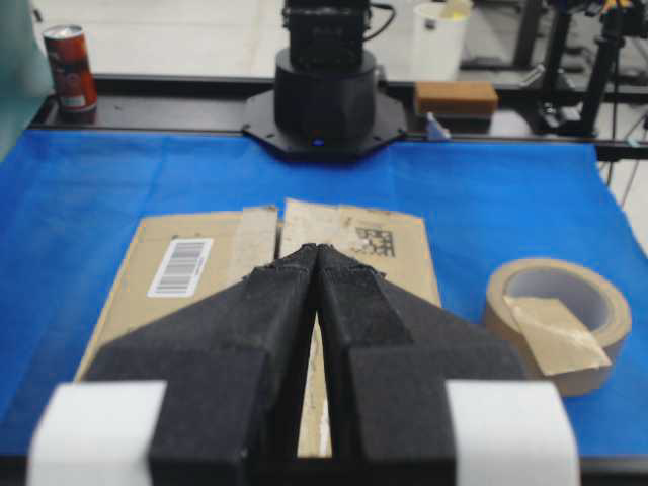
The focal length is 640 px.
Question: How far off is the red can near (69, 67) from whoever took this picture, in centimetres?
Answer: 89.3

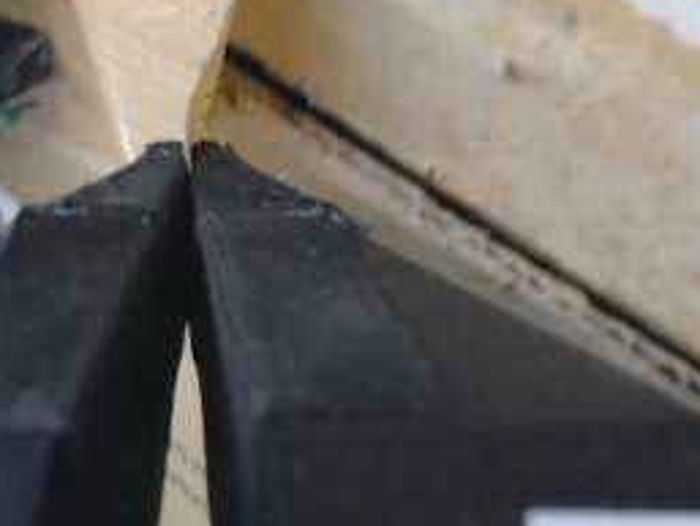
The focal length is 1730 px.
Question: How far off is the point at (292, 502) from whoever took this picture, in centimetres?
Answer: 6.9

